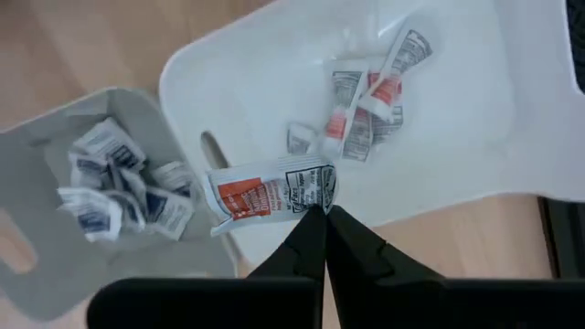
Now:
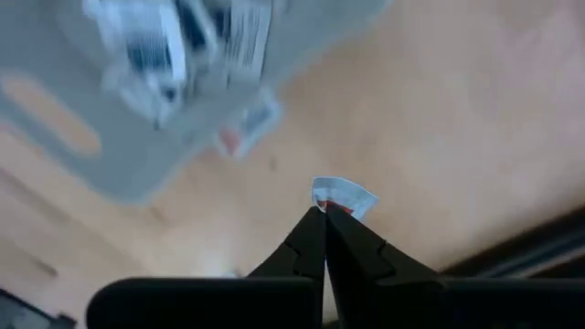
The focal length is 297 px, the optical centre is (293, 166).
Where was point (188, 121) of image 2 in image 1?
[121, 245]
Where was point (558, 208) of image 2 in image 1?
out of view
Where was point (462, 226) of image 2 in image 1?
out of view
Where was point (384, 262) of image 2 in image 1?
on the gripper
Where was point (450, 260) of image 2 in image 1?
out of view
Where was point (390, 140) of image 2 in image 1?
hidden
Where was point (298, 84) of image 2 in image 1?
[208, 252]
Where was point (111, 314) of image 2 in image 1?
on the gripper
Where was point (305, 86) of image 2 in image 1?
[213, 254]
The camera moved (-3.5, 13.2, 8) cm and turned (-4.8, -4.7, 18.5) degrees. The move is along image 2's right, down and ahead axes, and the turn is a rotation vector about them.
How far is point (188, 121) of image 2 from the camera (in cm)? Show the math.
Same point in image 1: (121, 245)
Lens distortion: small
Corrected for the turn = (121, 245) rotated by (4.8, 4.7, -18.5) degrees = (183, 260)
Shift in y = 260 - 121 = 139 px
Pixels from centre = 260 - 166 = 94 px
Depth = (focal length × move down - pixels from centre × move ahead) / shift = (297 × 13.2 - 94 × 8) / 139 = (3920.4 - 752) / 139 = 3168.4 / 139 = 22.8 cm
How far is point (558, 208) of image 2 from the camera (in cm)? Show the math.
Same point in image 1: out of view, so can't triangulate
Estimated depth ≈ 24.1 cm
